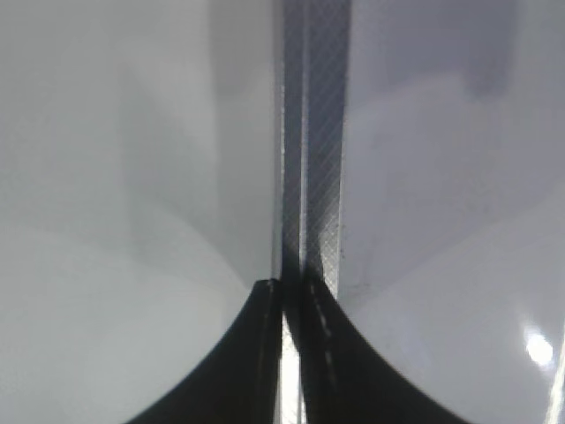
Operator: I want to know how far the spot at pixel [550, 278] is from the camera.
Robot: Roughly 14.1 centimeters.
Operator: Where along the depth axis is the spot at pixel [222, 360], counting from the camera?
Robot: Roughly 7.8 centimeters.
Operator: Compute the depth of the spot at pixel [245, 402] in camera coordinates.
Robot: Roughly 6.6 centimeters.
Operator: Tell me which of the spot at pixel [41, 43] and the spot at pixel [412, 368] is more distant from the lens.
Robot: The spot at pixel [412, 368].
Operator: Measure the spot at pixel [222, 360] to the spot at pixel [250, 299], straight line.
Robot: Roughly 2.5 centimeters.
